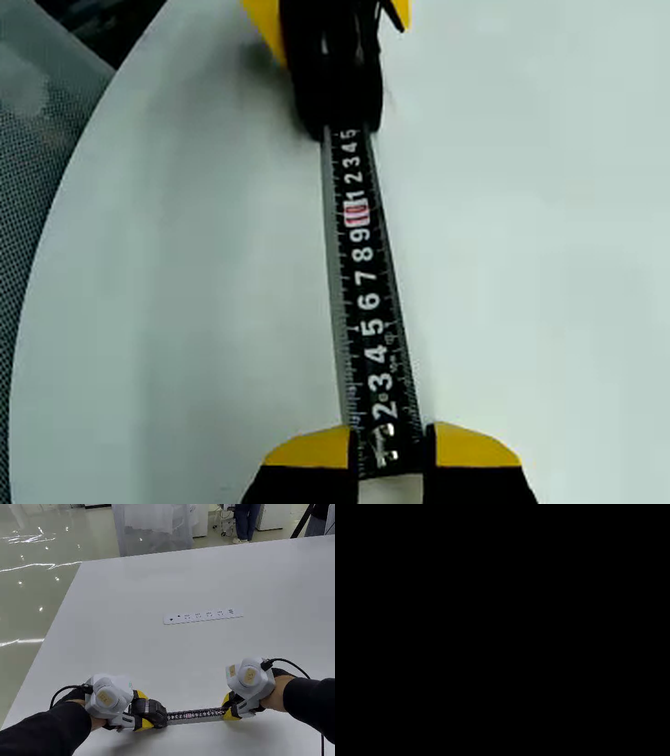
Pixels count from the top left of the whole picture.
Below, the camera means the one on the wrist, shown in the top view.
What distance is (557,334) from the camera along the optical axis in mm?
131

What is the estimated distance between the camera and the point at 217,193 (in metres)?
0.191

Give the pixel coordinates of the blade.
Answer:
[363, 292]

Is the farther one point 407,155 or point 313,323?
point 407,155

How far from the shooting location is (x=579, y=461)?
0.351 feet

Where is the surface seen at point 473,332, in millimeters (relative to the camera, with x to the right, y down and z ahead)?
(52, 31, 138)

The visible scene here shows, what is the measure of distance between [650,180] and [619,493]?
0.156m

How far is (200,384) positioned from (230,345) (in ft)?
0.069

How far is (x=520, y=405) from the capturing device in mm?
122

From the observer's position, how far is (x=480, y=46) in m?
0.216

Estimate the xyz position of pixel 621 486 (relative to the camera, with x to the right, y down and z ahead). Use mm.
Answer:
(103, 92, 97)

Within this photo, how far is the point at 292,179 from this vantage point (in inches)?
7.36

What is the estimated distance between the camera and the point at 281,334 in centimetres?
15.2

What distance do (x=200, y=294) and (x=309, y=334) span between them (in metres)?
0.055

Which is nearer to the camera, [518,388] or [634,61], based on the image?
[518,388]

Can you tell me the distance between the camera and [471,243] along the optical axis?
15.6cm

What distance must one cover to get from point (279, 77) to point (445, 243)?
153 mm

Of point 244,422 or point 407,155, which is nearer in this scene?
point 244,422
